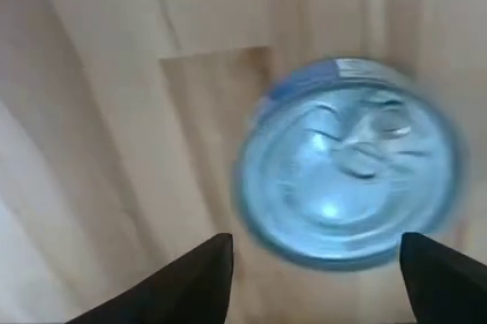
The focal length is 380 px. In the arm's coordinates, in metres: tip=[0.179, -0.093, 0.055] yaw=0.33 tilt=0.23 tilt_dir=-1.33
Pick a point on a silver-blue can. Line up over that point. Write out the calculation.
Silver-blue can: pixel (345, 159)
Spot straight below the gripper: (315, 160)
Error right in the image: about 0.012 m
Error up in the image: about 0.001 m
Image right, in the arm's axes = (cos(yaw), sin(yaw)) = (cos(0.33), sin(0.33)) = (0.946, 0.324)
Image up, in the arm's axes = (-sin(yaw), cos(yaw)) = (-0.324, 0.946)
Move = error right * image right + error up * image up = 0.012 * (0.946, 0.324) + 0.001 * (-0.324, 0.946) = (0.011, 0.005) m
New position = tip + move = (0.179, -0.093) + (0.011, 0.005) = (0.190, -0.088) m
Length of the move = sqrt(0.011^2 + 0.005^2) = 0.012 m
Lined up already (within 0.02 m)? 0.012 < 0.02, so yes
